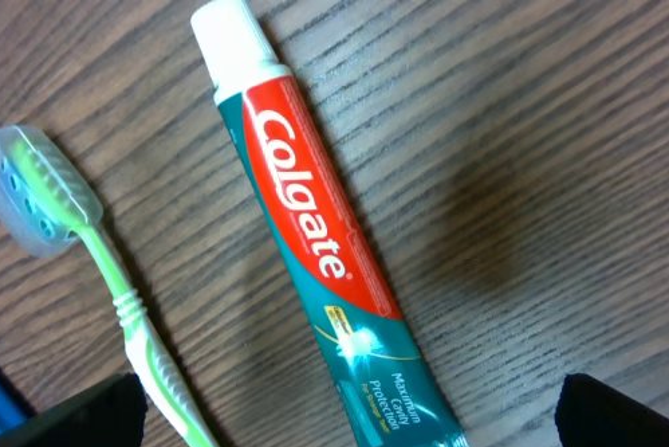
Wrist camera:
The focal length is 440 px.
if the hand moves 1 inch straight ahead, does it still fall short of the green toothbrush
Yes
How far left or right should I steer the arm to line up with the toothpaste tube? Use a full sentence.
The lateral move that lines the hand up with the toothpaste tube is 0.8 inches to the right.
depth of the toothpaste tube
Use a full sentence.
The toothpaste tube lies at roughly 5.2 inches from the camera.
To line the hand up with the green toothbrush, how far left or right, and how far up or down? Use a full sentence.
Along its own axes, the gripper should go toward the green toothbrush by 3.6 inches to the left and 1.2 inches up.
Vertical misalignment, gripper frame, to the toothpaste tube: how much and which way? Use a full sentence.
Measured in the wrist cam image, the toothpaste tube's vertical distance from the end effector's aim line is 1.5 inches down.
